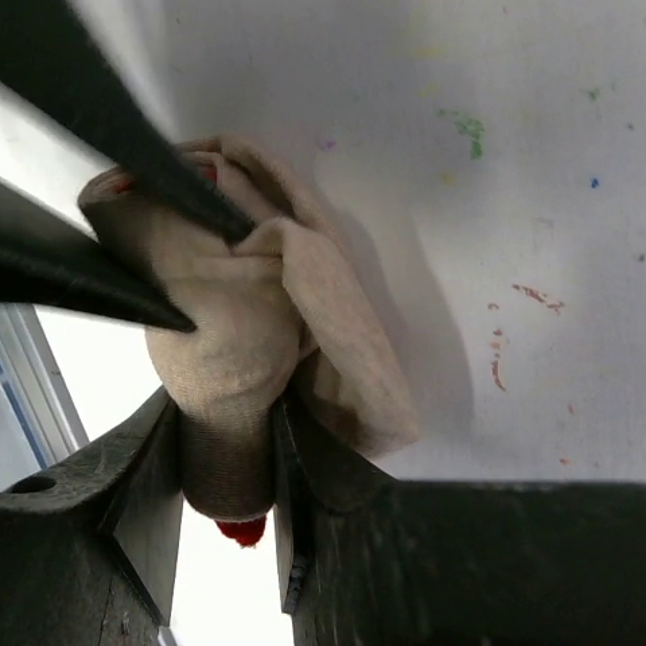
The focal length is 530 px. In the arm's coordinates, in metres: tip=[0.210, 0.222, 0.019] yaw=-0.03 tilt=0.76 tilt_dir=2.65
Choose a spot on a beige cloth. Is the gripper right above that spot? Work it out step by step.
Beige cloth: at (279, 306)
Going straight down, the gripper lands at: (255, 367)
Gap right in the image: about 0.026 m
Gap up in the image: about 0.042 m
Image right, in the arm's axes = (cos(yaw), sin(yaw)) = (cos(-0.03), sin(-0.03)) = (1.000, -0.030)
Image up, in the arm's axes = (-sin(yaw), cos(yaw)) = (0.030, 1.000)
Move = gap right * image right + gap up * image up = 0.026 * (1.000, -0.030) + 0.042 * (0.030, 1.000) = (0.027, 0.041) m
New position = tip + move = (0.210, 0.222) + (0.027, 0.041) = (0.237, 0.263) m
Distance to move = sqrt(0.027^2 + 0.041^2) = 0.049 m
Lined up (within 0.02 m)? 0.049 >= 0.02, so no
